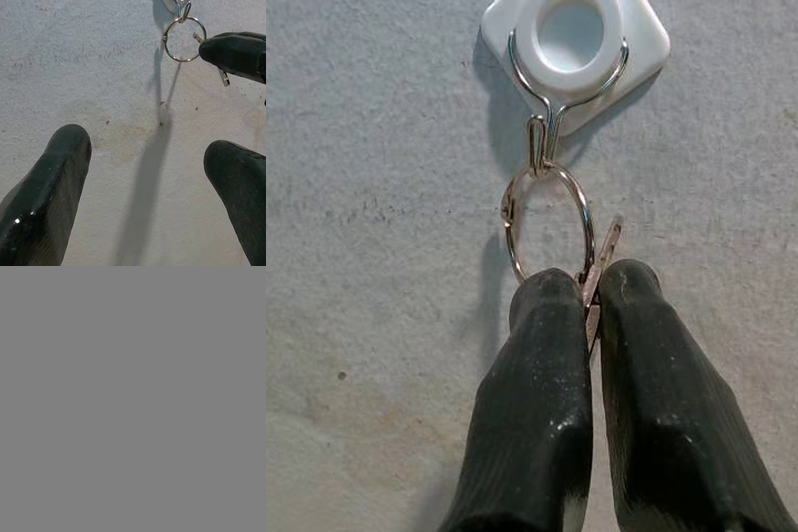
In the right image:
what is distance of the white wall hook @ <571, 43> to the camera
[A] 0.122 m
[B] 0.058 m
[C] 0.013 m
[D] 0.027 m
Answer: [A]
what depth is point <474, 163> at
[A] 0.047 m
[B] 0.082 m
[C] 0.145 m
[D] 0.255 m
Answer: [C]
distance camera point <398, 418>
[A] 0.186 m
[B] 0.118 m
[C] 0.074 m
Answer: [A]
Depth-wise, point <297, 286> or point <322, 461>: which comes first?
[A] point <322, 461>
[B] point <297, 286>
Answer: [B]
